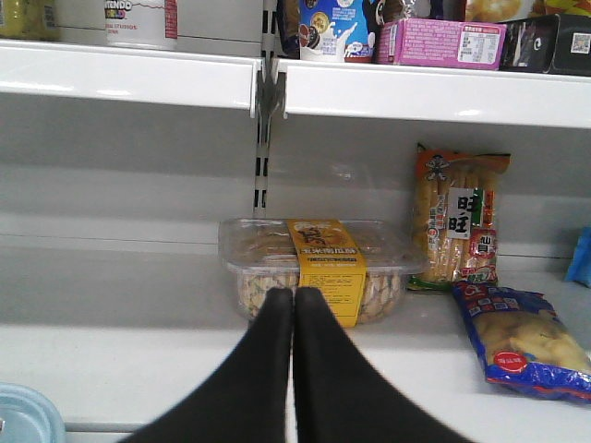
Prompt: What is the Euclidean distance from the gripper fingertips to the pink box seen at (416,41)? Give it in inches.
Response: 11.8 in

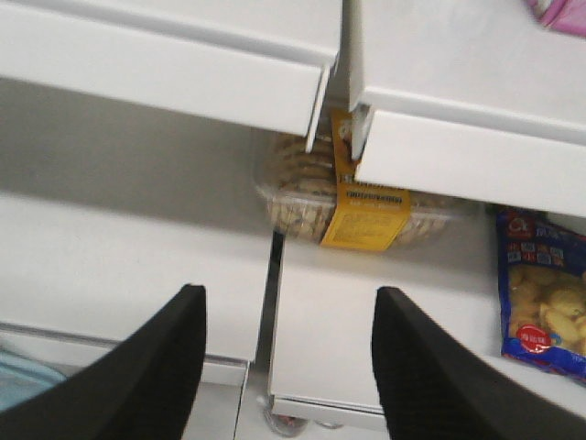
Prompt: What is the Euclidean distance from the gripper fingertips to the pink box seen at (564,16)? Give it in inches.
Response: 8.6 in

